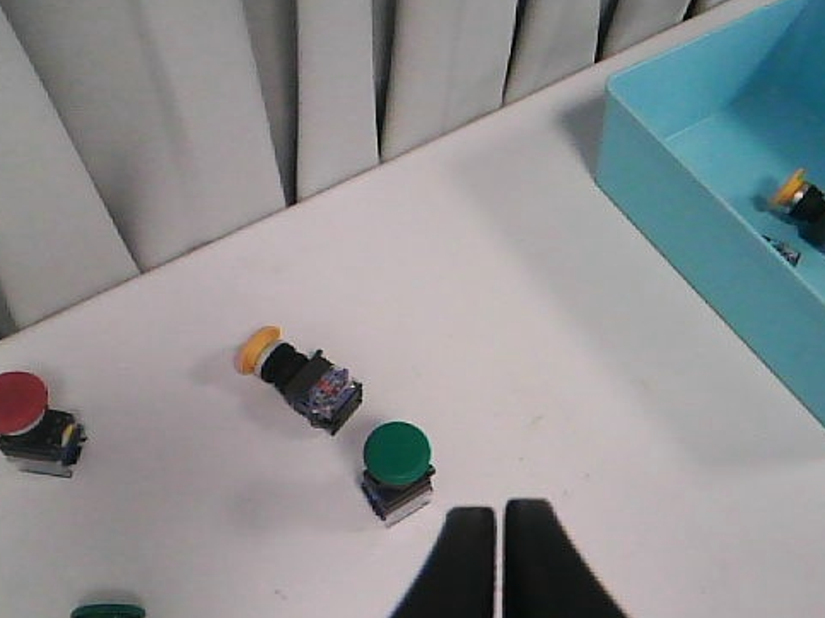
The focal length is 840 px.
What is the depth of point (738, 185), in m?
0.701
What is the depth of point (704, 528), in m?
0.556
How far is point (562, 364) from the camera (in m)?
0.609
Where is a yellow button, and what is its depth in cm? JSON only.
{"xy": [294, 367], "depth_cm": 55.0}
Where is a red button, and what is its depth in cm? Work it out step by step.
Position in the image: (17, 419)
Opposite edges: (11, 371), (11, 434)
Span in pixels = 434 - 371 = 63 px
Actual span: about 3.7 cm
Depth = focal length * actual span / span in pixels = 840 * 3.7 / 63 = 49.3 cm
